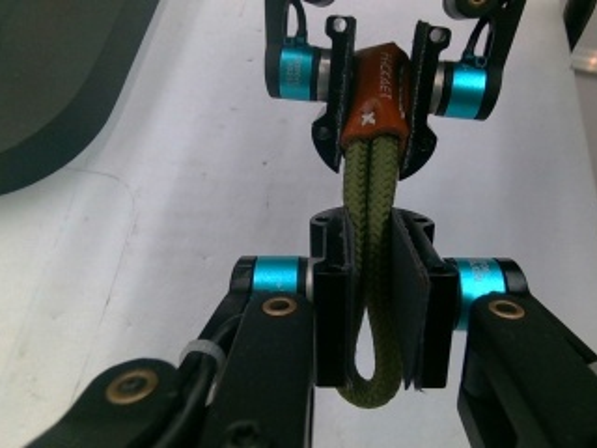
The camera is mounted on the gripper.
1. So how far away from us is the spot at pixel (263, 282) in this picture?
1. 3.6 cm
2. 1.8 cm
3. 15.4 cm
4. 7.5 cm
4. 7.5 cm
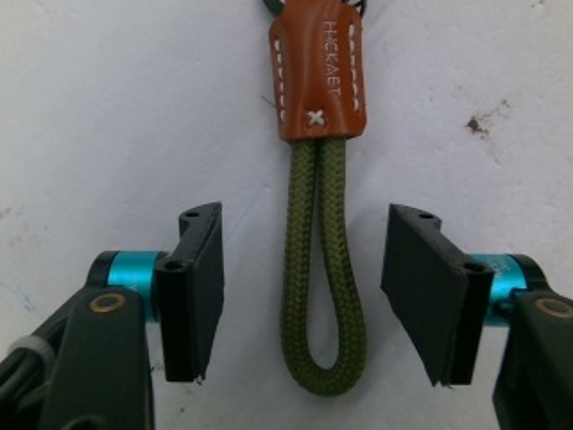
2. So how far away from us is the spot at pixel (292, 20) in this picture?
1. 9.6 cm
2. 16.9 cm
1. 9.6 cm
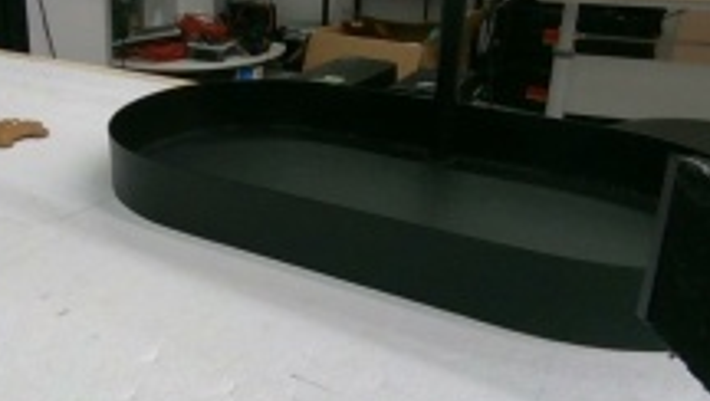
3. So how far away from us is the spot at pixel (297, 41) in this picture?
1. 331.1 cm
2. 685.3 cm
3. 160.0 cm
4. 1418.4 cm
1. 331.1 cm
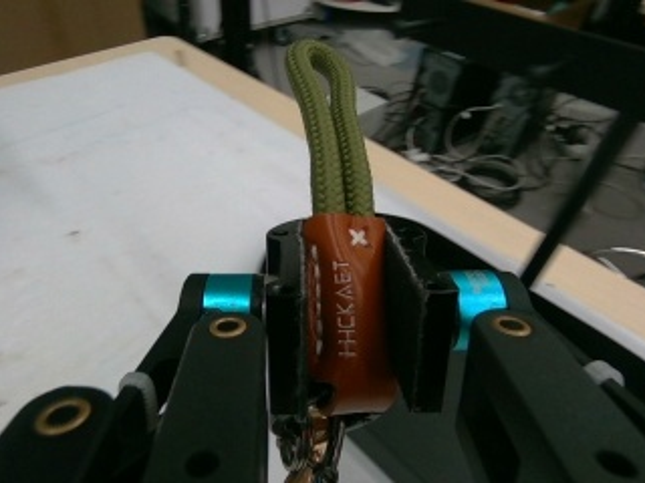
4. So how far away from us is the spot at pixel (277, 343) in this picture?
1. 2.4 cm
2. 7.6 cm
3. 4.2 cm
2. 7.6 cm
